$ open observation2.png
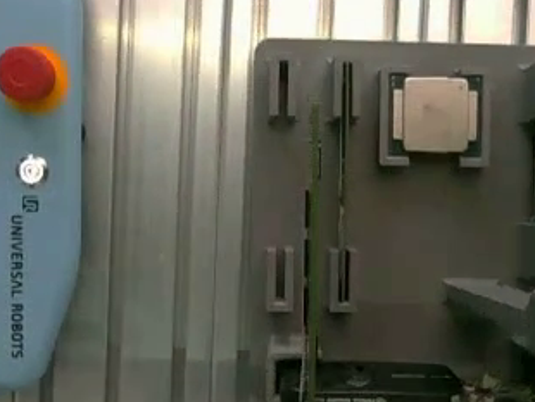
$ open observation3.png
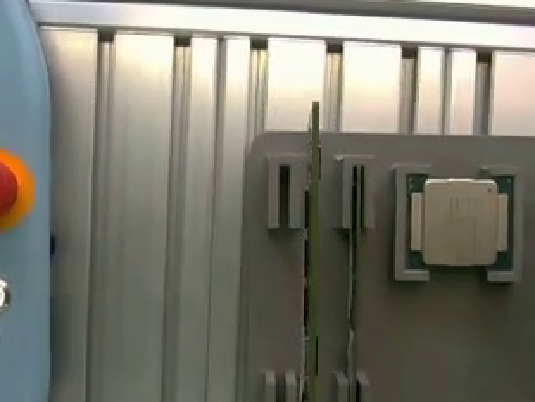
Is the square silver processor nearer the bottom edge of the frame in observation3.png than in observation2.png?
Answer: yes
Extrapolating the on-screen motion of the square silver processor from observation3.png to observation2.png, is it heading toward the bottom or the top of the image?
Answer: the top
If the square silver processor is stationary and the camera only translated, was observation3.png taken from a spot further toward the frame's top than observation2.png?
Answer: yes
